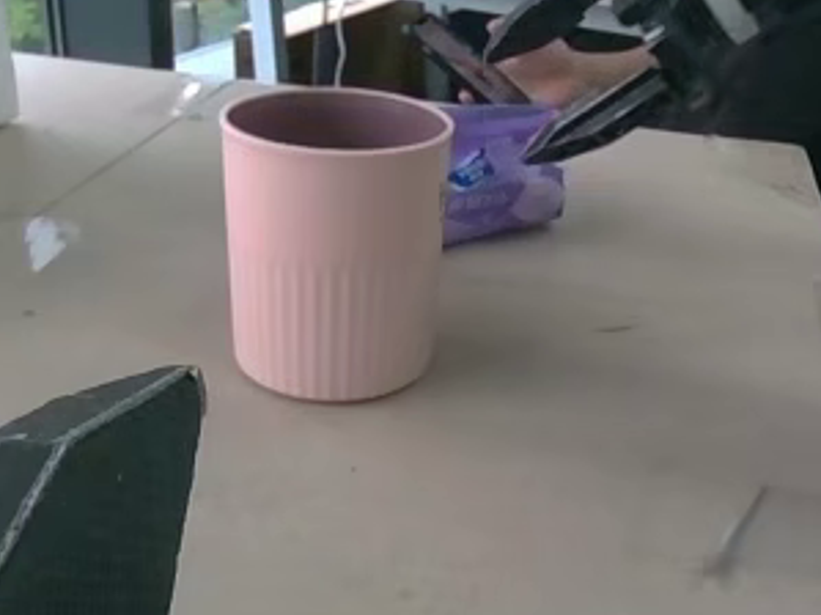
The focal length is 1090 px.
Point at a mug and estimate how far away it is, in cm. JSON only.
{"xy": [333, 240], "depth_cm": 36.3}
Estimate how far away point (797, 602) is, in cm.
32.0
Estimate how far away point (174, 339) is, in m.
0.427
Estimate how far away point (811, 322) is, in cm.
48.1
